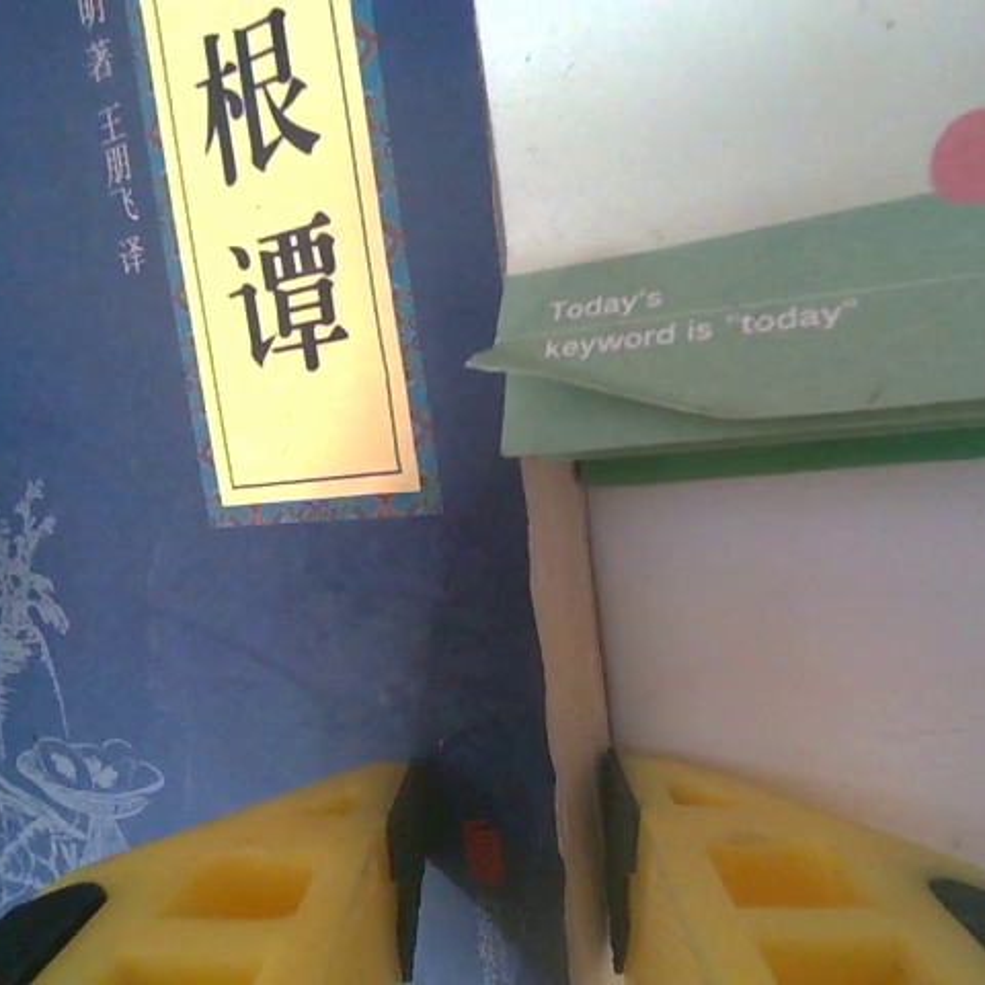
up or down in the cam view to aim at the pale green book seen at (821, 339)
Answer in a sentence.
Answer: I'd say up.
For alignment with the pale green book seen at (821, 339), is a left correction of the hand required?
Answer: No.
